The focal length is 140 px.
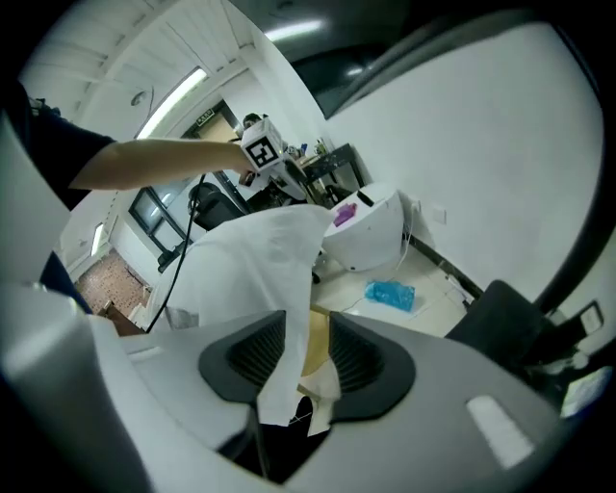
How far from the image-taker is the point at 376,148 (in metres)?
0.810

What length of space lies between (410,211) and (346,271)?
0.685 meters

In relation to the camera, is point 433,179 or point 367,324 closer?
point 367,324

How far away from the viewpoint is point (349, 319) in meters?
0.093

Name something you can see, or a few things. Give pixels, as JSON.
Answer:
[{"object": "cloth", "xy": [290, 352]}]

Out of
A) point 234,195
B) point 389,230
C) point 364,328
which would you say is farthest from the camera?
point 234,195

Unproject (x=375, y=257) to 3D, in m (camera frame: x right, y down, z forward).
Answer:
(0.493, 0.115, 1.001)

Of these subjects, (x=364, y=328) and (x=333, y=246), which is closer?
(x=364, y=328)

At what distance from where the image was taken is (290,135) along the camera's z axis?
73.54 inches

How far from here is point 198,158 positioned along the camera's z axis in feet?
0.717

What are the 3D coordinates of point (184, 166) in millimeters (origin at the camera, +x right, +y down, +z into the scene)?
(-236, -144, 209)

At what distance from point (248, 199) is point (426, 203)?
9.133 ft

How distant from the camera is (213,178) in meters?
2.427

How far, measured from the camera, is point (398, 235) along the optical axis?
90.4 centimetres

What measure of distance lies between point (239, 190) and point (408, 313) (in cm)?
310.2

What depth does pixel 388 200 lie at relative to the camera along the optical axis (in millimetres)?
778

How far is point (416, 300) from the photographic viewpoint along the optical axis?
728mm

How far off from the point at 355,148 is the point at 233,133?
237.7 cm
